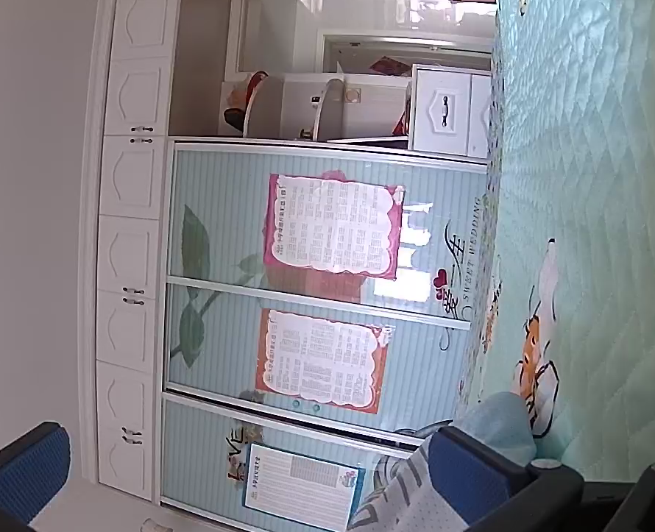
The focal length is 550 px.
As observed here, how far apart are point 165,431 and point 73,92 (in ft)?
6.480

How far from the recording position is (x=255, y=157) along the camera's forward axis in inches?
102.85

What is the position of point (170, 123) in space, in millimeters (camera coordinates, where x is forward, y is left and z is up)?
(2719, 800, 753)

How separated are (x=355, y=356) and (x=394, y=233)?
617mm

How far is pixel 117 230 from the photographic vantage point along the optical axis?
2858 mm

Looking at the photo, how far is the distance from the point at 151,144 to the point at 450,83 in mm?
1534

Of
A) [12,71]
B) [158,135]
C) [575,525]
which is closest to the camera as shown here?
[575,525]

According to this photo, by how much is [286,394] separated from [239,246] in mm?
784

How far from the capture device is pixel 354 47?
3.092m

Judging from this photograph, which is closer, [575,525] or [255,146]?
[575,525]

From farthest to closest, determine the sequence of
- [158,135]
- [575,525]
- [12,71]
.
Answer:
[158,135], [12,71], [575,525]

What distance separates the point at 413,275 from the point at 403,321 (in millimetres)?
222

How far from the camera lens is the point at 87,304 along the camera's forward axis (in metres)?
2.954

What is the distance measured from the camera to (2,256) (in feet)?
7.630

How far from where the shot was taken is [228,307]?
2.767 meters

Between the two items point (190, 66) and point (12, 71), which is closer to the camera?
point (12, 71)

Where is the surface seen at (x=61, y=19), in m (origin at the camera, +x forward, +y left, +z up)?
(2.421, 1.334, 1.318)

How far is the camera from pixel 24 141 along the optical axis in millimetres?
2356

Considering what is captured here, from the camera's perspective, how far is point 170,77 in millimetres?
2663

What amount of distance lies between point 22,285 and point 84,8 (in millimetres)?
1551

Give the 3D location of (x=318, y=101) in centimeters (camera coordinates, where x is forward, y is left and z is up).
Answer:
(292.4, 3.6, 89.7)

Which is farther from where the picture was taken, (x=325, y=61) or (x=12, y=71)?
(x=325, y=61)

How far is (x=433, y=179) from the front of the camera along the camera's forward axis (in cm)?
239.6
